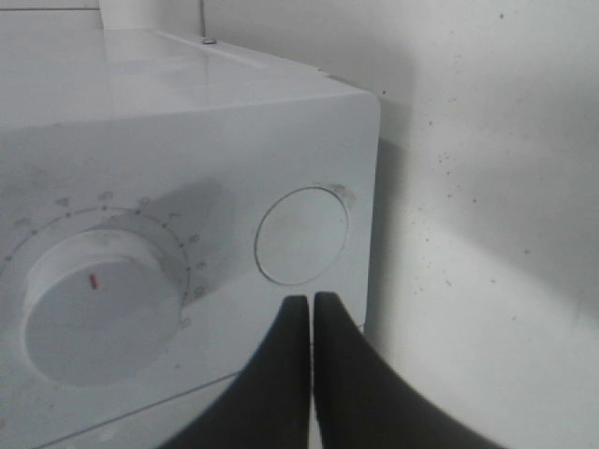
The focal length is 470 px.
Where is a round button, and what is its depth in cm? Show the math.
Position in the image: (302, 233)
Edge pixels: (263, 273), (338, 199)
Apparent size = sqrt((338 - 263)^2 + (273 - 199)^2) = 105 px
Actual size: about 3.5 cm
Depth = focal length * actual size / apparent size = 470 * 3.5 / 105 = 15.7 cm
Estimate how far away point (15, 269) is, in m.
0.117
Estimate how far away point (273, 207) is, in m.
0.145
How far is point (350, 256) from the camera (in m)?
0.168
